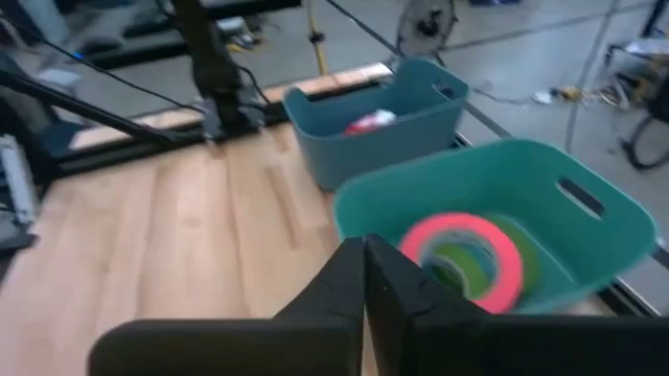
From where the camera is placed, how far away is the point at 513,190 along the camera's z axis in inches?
17.47

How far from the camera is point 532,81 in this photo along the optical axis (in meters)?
2.447

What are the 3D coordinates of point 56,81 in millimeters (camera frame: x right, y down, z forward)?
(-1252, -493, 1527)

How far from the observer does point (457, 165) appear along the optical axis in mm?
415

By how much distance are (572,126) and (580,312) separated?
2.064 metres

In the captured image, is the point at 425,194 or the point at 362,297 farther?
the point at 425,194

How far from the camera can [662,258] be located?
1.297 metres

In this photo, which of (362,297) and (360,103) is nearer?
(362,297)

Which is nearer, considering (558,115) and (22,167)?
(22,167)

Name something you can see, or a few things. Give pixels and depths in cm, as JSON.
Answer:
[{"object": "glossy pink tape", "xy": [459, 245], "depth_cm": 37.8}, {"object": "smooth plastic green bin", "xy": [618, 213], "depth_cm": 33.1}]

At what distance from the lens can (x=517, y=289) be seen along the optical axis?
311 millimetres

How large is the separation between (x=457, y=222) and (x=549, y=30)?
363.6cm

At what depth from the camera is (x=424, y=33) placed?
104.02 inches

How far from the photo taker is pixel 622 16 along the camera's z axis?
317.0cm

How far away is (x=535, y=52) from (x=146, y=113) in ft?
10.480

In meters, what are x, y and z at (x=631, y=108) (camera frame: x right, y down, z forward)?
(1.847, -0.503, 2.057)

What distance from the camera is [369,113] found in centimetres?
65.1

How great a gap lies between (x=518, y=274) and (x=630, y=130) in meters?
2.253
